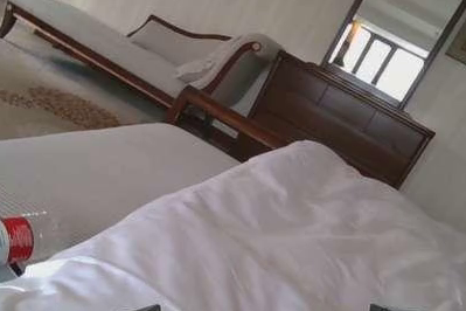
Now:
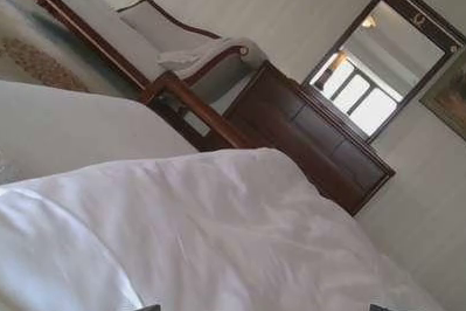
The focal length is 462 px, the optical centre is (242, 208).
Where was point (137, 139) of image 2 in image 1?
[171, 161]
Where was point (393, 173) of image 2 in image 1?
[432, 134]
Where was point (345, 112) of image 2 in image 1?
[370, 83]
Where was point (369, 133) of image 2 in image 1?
[400, 98]
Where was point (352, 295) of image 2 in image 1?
[413, 276]
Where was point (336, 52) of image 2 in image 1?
[350, 22]
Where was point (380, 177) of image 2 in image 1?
[420, 140]
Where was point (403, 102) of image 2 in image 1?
[429, 58]
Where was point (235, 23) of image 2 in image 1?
[242, 20]
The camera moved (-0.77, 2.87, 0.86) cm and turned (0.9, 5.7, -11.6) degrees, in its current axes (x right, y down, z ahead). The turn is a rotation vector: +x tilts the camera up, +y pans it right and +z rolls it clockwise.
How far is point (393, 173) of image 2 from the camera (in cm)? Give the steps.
Same point in image 1: (432, 134)
Lens distortion: small
With the camera's turn undone = (432, 134) rotated by (-0.9, -5.7, 11.6) degrees = (390, 178)
Parallax in y = 178 - 173 = 5 px, too small to triangulate
Estimated depth ~ 310.6 cm
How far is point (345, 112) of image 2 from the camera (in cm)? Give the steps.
Same point in image 1: (370, 83)
Lens distortion: small
With the camera's turn undone = (370, 83) rotated by (-0.9, -5.7, 11.6) degrees = (343, 117)
Parallax in y = 117 - 112 = 5 px, too small to triangulate
Estimated depth ~ 352.4 cm
